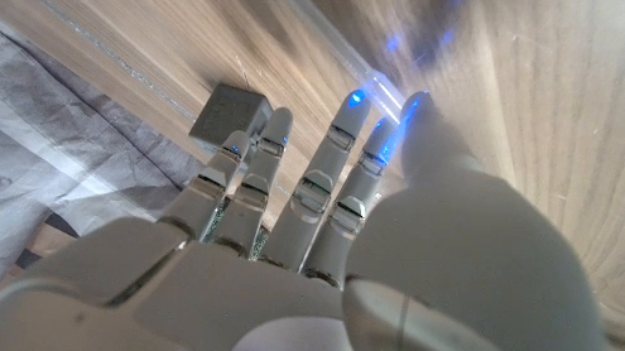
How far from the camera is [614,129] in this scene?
0.417 ft

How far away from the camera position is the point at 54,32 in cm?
34.7

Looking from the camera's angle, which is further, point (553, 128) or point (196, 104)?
point (196, 104)

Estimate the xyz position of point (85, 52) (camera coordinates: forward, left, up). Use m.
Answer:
(0.362, 0.303, 0.151)

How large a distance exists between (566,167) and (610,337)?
1.217ft

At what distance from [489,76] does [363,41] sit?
59 millimetres

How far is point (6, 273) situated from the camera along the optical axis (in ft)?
1.491

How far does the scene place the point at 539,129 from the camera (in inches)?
5.66

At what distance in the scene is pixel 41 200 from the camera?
0.477 metres

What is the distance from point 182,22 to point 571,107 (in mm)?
228

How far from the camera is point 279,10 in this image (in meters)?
0.152

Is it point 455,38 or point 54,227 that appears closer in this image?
point 455,38

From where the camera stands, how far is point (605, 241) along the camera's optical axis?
0.198m

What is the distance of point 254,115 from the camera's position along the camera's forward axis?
23.5 centimetres

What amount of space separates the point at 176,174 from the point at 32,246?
0.281 m

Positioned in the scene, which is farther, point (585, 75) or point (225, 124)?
point (225, 124)

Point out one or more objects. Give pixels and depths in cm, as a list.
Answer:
- block (229,113): 24.1 cm
- pipette (340,39): 15.1 cm

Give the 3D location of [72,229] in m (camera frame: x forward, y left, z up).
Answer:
(0.511, 0.468, -0.097)
